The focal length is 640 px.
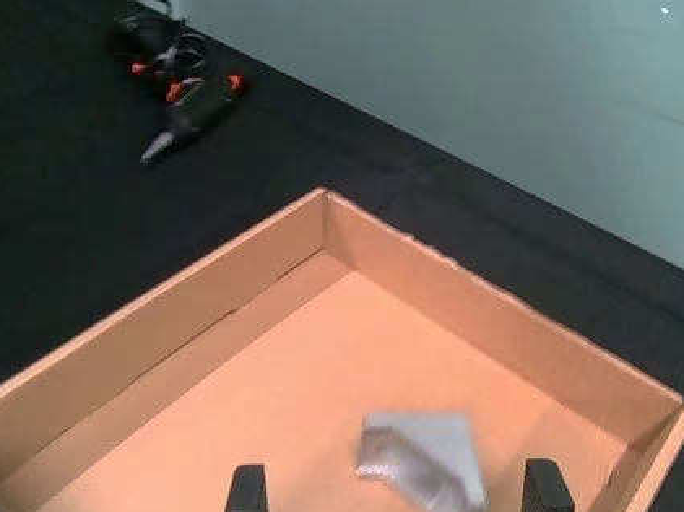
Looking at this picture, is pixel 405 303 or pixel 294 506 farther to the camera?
pixel 405 303

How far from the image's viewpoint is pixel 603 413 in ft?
0.915

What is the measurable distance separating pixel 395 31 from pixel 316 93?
326 millimetres

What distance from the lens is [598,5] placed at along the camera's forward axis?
59.2 centimetres

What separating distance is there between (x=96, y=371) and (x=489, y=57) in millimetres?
572

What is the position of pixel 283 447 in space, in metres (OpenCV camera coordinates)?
(-0.024, 0.080, 0.267)

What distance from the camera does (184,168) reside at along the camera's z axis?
0.410 metres

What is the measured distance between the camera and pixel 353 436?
27.3 cm

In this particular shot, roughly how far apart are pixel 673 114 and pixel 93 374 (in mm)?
558

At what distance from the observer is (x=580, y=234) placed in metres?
0.384

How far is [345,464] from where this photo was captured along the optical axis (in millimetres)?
263

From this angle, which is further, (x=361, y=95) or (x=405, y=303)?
(x=361, y=95)

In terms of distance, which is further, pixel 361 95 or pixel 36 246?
pixel 361 95

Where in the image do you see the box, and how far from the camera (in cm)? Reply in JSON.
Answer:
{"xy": [137, 356], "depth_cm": 28.0}

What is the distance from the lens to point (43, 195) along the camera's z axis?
38.2cm

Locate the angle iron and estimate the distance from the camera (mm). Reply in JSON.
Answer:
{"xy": [423, 467], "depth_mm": 247}

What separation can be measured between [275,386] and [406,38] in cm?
58.1

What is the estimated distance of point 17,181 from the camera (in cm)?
39.1

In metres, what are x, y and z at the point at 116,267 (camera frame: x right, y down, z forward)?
(-0.121, 0.006, 0.343)
